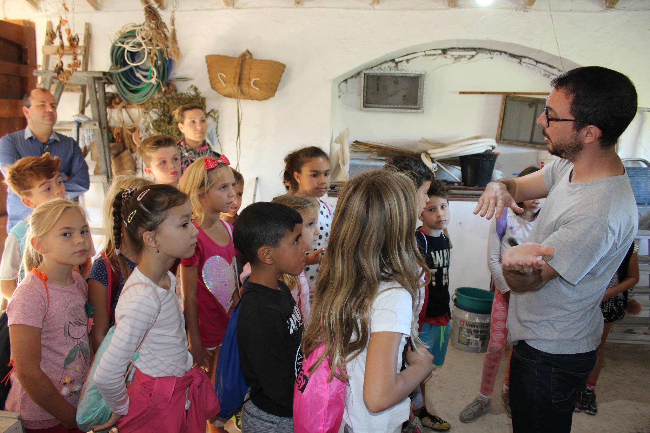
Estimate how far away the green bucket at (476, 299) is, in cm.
337.3
